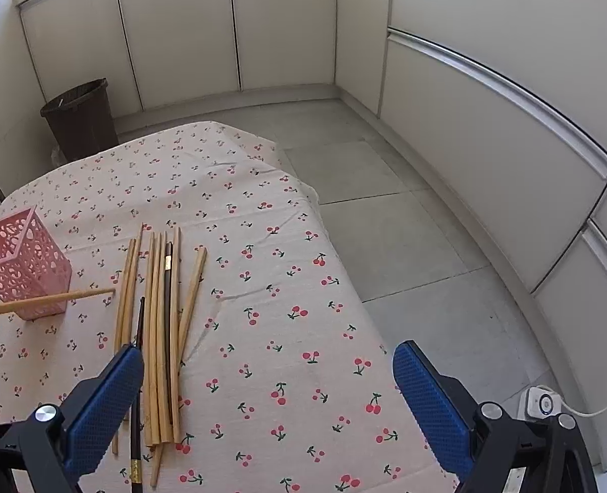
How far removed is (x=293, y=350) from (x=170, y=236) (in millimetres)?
198

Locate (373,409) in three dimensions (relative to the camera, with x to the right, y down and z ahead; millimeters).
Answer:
(58, 126, 215)

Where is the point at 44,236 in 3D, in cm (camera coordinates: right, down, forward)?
(-26.6, -1.4, 24.0)

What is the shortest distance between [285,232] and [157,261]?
144mm

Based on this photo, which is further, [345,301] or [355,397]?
[345,301]

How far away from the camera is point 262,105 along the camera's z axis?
1211 millimetres

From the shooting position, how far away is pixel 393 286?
617 mm

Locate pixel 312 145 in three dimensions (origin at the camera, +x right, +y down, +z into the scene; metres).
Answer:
(0.034, -0.333, 0.990)

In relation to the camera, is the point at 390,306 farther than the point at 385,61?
No

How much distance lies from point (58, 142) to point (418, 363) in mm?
1163

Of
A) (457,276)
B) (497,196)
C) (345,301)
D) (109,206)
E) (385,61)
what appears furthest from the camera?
(385,61)

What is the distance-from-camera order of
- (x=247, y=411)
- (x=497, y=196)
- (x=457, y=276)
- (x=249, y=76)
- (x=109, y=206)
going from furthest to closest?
1. (x=249, y=76)
2. (x=457, y=276)
3. (x=497, y=196)
4. (x=109, y=206)
5. (x=247, y=411)

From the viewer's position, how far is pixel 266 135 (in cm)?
103.4

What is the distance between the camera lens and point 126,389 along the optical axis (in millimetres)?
83

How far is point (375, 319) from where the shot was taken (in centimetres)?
56.4

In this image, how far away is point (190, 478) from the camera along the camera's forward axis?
17.0cm

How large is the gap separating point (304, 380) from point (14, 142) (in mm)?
1098

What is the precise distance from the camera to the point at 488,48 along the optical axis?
1.466ft

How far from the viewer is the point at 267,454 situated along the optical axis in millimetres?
189

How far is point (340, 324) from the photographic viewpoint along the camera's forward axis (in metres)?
0.267

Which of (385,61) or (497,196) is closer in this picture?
(497,196)

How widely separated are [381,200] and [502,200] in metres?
0.328

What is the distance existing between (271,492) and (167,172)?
414mm
